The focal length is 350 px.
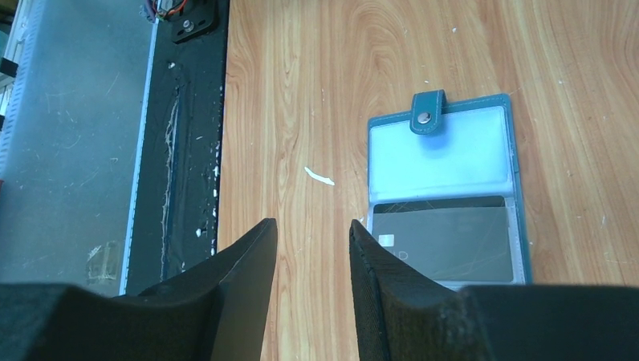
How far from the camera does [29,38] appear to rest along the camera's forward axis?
2.192 feet

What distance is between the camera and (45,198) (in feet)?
1.596

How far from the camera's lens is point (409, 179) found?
24.9 centimetres

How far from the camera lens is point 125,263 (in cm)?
37.5

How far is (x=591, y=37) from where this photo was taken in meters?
0.228

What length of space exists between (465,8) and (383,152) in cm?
13.7

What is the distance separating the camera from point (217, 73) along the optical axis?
39.3 centimetres

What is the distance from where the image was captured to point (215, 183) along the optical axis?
0.350 meters

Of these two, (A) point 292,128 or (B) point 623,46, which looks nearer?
(B) point 623,46

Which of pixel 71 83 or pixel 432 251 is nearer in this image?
pixel 432 251

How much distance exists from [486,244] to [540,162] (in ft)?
0.226

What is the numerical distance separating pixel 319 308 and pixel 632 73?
263 mm

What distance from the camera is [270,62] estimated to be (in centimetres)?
35.9

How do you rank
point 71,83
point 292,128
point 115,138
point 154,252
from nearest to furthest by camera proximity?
1. point 292,128
2. point 154,252
3. point 115,138
4. point 71,83

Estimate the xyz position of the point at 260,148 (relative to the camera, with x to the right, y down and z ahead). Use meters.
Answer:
(-0.057, -0.031, 0.335)

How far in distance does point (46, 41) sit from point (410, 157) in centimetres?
71.6

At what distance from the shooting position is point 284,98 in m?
0.338

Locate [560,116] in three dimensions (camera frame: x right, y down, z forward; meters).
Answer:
(0.160, -0.042, 0.225)

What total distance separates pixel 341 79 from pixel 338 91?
0.039 ft

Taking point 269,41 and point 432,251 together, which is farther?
point 269,41

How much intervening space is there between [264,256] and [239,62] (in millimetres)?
311

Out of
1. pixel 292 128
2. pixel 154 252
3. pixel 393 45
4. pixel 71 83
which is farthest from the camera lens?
pixel 71 83

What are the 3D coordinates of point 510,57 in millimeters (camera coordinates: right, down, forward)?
(140, -90, 249)
